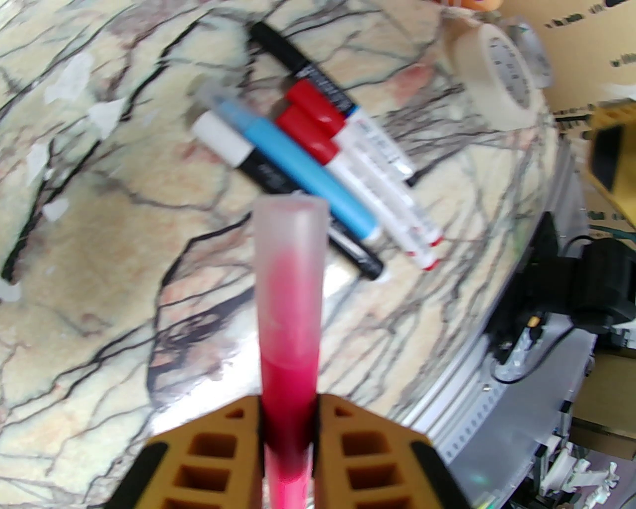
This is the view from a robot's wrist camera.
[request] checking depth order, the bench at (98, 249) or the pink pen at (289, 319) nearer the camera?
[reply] pink pen
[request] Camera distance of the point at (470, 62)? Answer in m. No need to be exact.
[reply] 0.23
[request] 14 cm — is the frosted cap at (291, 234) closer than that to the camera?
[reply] yes
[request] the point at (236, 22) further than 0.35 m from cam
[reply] no
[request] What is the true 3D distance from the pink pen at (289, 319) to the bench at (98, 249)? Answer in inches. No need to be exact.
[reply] 5
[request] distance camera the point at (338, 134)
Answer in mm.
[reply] 183
